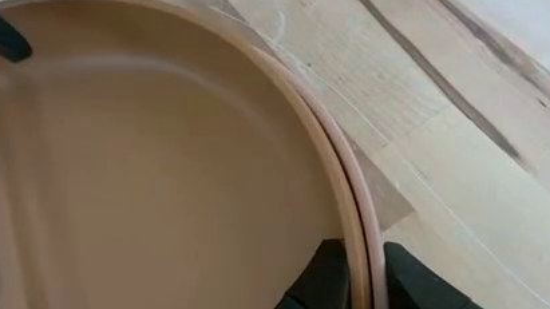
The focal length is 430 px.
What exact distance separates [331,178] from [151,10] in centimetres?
7.8

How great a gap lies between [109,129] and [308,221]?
76 mm

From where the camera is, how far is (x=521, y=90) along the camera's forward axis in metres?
0.178

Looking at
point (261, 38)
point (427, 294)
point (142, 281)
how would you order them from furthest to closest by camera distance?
1. point (261, 38)
2. point (142, 281)
3. point (427, 294)

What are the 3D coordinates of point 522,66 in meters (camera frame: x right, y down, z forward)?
(0.108, -0.039, 0.184)

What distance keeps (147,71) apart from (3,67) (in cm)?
5.5

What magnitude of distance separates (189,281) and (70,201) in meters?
0.051

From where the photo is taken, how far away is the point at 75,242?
139 mm

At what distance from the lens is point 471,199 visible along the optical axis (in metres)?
0.156

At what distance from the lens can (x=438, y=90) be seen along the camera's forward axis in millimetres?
184

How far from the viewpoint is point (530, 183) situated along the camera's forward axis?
155 millimetres

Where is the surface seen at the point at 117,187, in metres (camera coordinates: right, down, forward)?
(-0.050, 0.011, 0.142)

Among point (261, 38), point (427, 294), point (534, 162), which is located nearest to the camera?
point (427, 294)

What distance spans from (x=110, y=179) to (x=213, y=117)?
4.0 centimetres

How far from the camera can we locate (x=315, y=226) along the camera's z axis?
114 mm

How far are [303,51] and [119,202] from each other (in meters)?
0.112

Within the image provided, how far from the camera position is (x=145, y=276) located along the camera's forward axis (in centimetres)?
12.9

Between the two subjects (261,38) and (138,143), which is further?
(261,38)

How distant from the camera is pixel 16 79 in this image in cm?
16.1

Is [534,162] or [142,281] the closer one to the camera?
[142,281]

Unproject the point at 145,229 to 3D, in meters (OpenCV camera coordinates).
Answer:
(-0.040, 0.023, 0.135)

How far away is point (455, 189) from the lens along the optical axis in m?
0.159

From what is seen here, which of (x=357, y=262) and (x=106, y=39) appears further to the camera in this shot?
(x=106, y=39)
